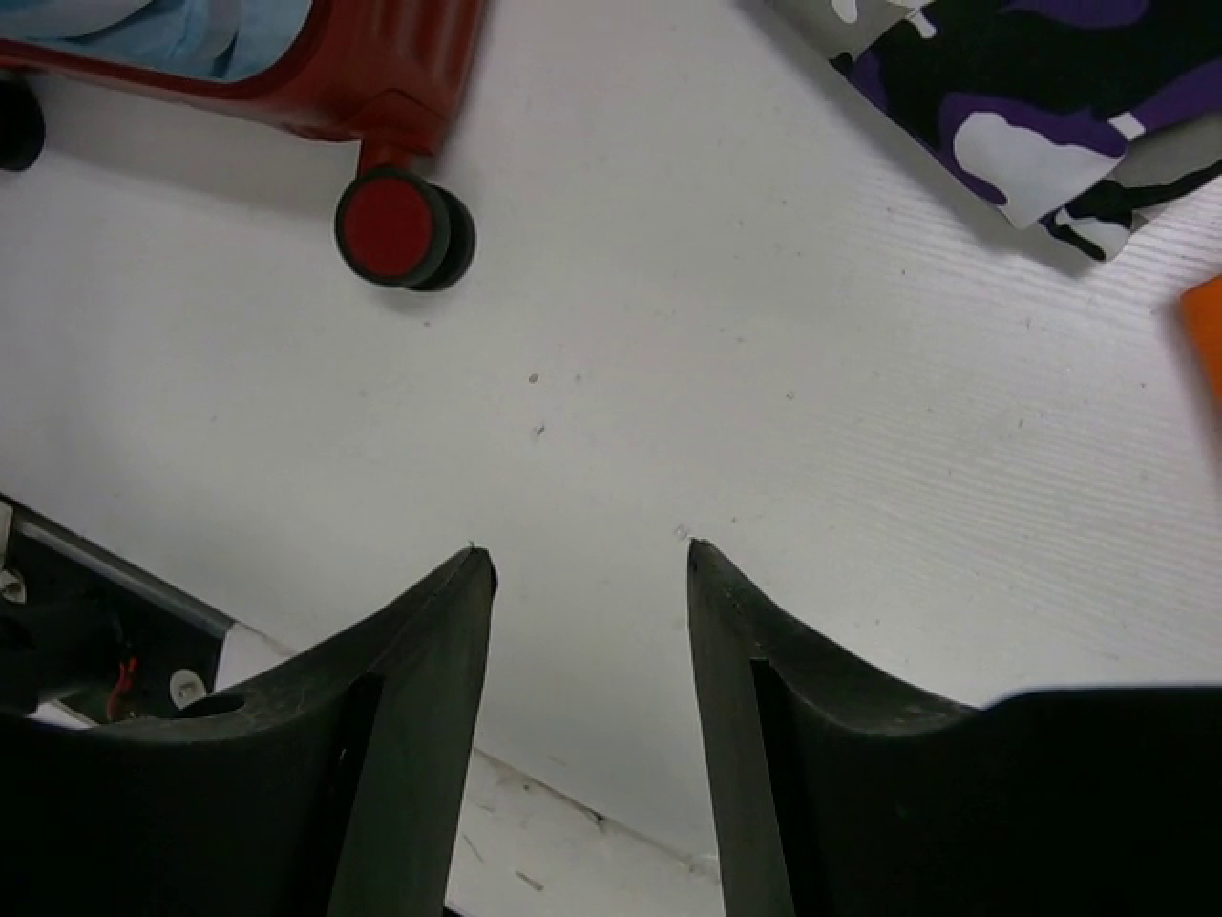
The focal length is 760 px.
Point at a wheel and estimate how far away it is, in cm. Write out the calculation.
Pixel: (405, 234)
Edges: (340, 202), (468, 266)
Apparent span = √((468 − 340)² + (266 − 202)²) = 143 px
Physical span ≈ 6.7 cm
Depth = focal length × physical span / apparent span = 760 × 6.7 / 143 = 35.6 cm
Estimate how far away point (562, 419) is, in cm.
38.3
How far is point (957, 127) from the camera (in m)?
0.28
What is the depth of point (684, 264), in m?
0.35
